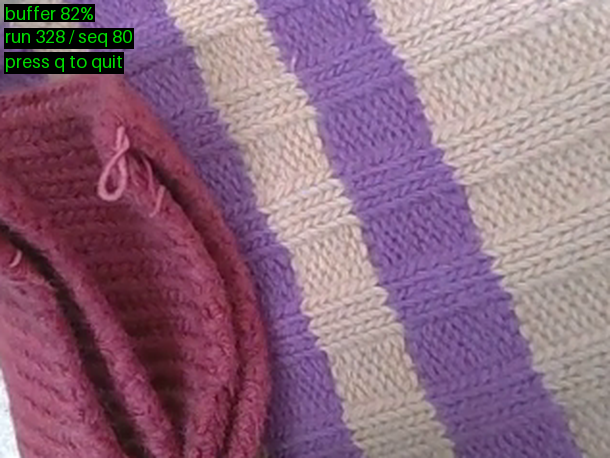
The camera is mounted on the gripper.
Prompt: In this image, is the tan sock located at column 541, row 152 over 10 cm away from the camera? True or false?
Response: false

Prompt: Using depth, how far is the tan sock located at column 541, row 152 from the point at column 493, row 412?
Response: about 2.7 cm

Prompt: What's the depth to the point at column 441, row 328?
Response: about 8.3 cm

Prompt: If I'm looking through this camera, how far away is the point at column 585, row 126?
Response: about 8.1 cm

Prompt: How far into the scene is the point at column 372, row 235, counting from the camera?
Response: about 8.5 cm

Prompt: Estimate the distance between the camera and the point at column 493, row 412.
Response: about 8.2 cm

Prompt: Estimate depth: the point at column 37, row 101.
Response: about 8.7 cm

